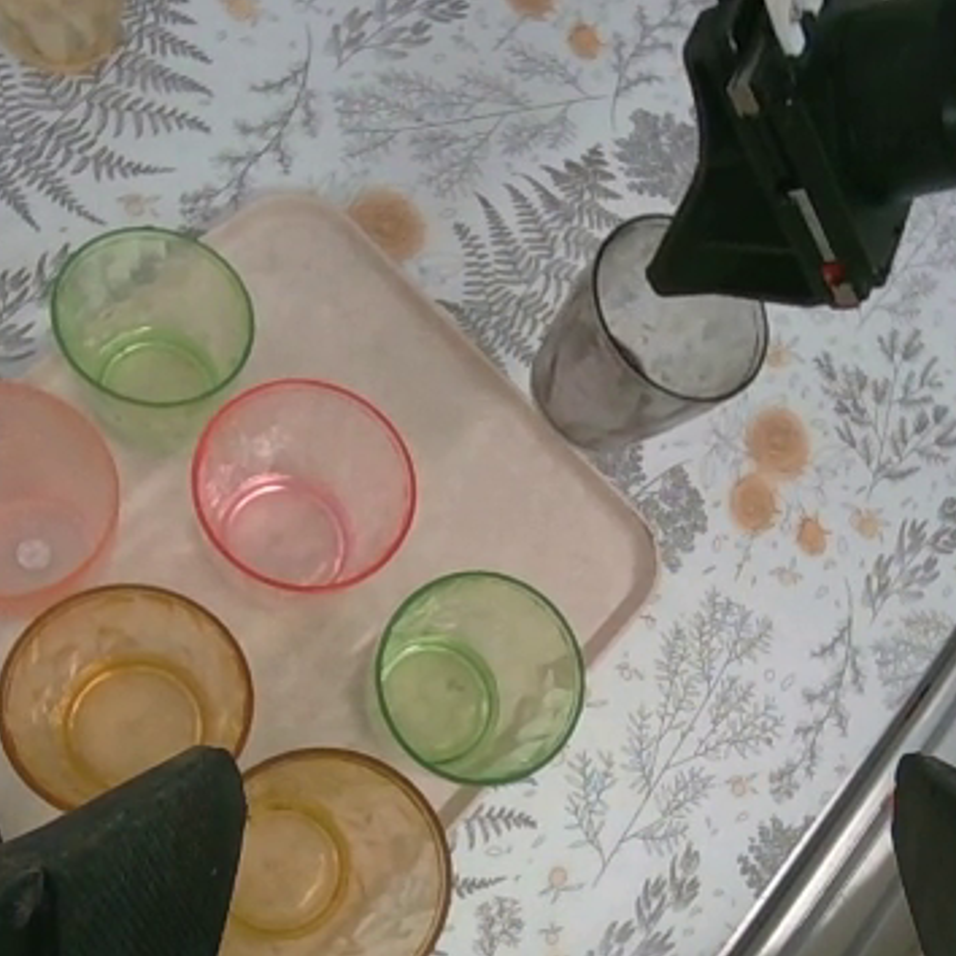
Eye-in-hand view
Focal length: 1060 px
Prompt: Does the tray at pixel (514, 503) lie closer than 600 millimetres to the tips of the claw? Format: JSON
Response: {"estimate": true}

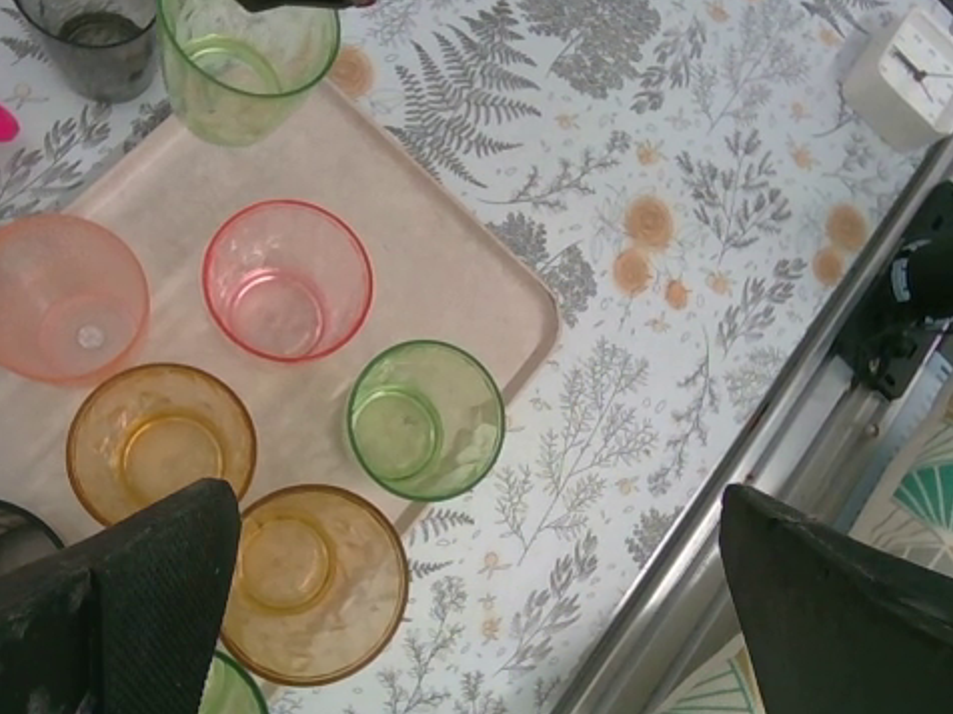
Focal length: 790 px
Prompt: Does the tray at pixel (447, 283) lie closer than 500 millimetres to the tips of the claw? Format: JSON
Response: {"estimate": true}

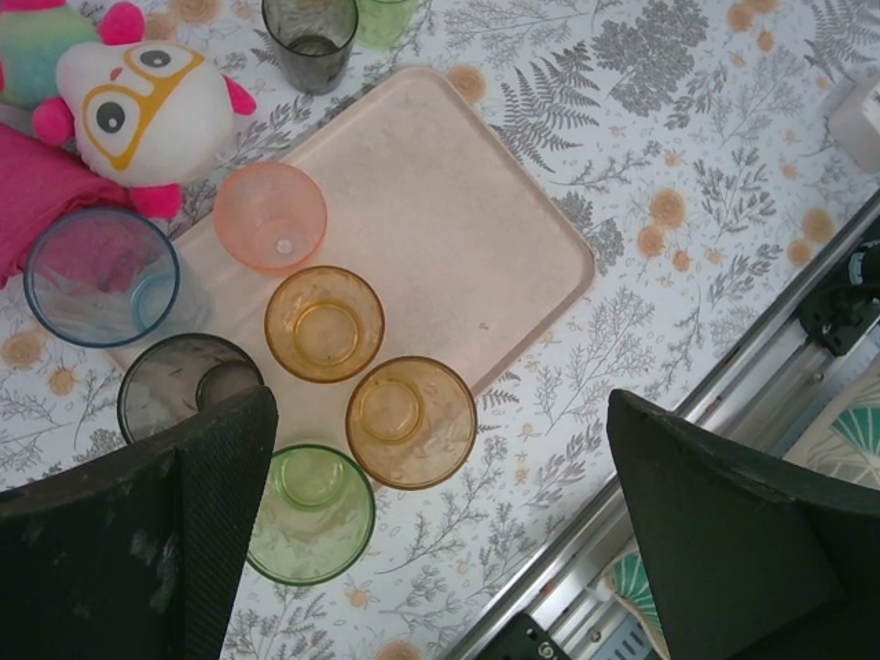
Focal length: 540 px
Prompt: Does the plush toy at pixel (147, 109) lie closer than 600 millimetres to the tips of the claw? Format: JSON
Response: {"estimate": true}

